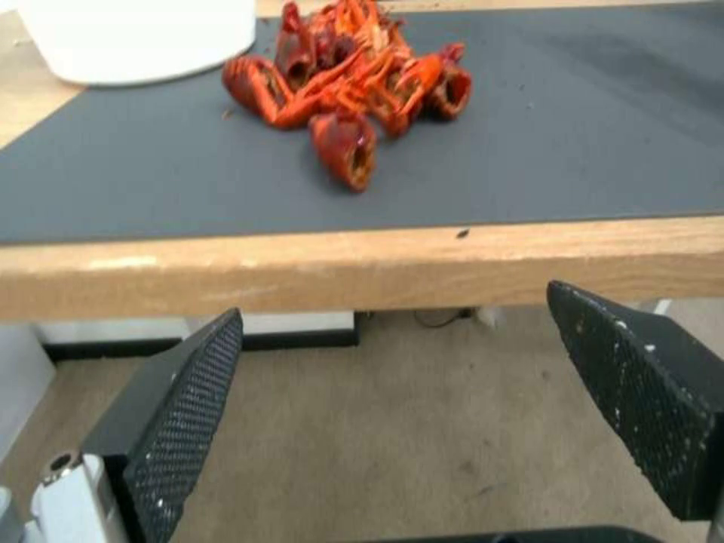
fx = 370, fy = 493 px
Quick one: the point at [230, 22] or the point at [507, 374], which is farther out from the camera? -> The point at [507, 374]
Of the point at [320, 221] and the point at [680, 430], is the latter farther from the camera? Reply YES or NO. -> NO
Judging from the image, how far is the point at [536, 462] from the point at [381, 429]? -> 0.388 meters
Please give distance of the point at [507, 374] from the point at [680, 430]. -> 1.076 meters
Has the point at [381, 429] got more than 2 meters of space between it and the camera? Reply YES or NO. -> NO
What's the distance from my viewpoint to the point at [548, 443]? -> 0.931 meters
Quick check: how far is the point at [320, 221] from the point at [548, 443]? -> 0.974 meters
